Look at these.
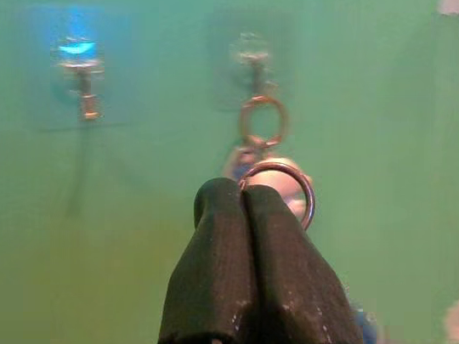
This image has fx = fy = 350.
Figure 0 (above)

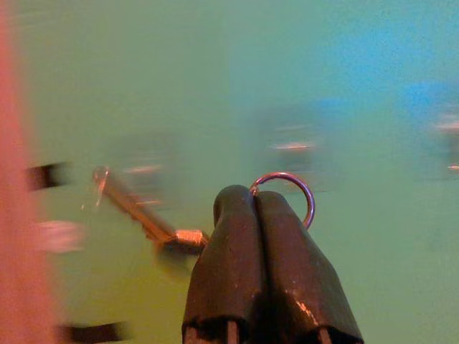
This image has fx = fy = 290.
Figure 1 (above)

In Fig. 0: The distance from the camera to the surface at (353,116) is 23.9 cm.
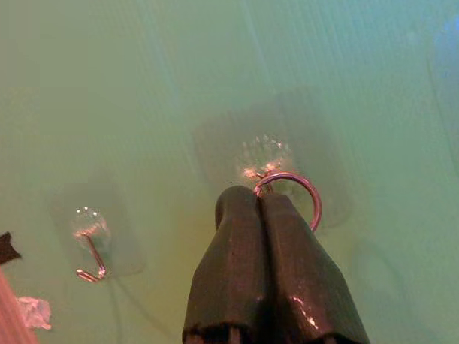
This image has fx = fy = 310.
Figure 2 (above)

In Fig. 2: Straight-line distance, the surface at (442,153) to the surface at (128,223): 13.6 cm.
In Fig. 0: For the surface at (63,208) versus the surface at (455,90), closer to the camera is the surface at (63,208).
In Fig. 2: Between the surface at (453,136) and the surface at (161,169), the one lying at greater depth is the surface at (161,169).
